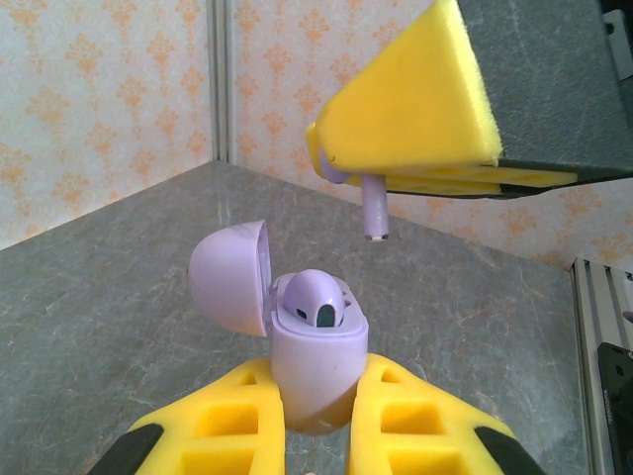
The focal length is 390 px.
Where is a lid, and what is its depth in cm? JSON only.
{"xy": [229, 264], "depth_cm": 7.3}
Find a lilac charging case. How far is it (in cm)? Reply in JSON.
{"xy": [309, 312], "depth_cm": 7.5}
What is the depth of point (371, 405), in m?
0.067
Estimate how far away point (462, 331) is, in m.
0.470
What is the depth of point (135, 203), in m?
0.657
